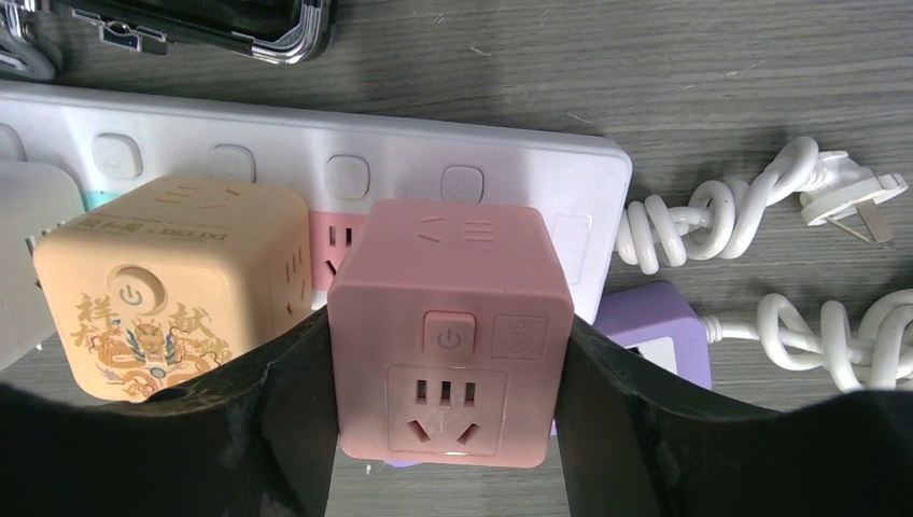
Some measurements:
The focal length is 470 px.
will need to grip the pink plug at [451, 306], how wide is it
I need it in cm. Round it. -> 6 cm
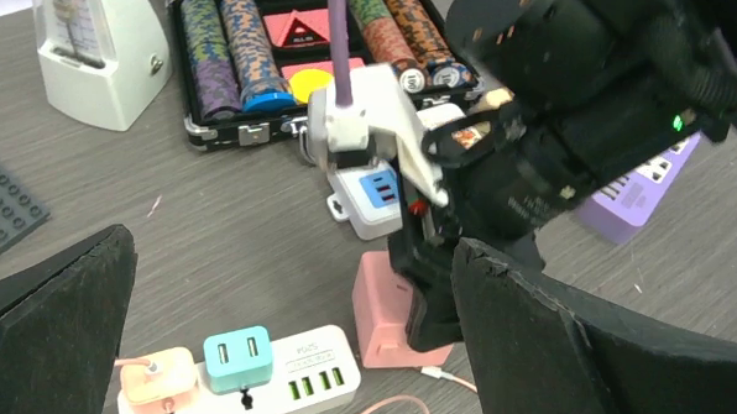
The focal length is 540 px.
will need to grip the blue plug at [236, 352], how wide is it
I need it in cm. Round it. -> 4 cm
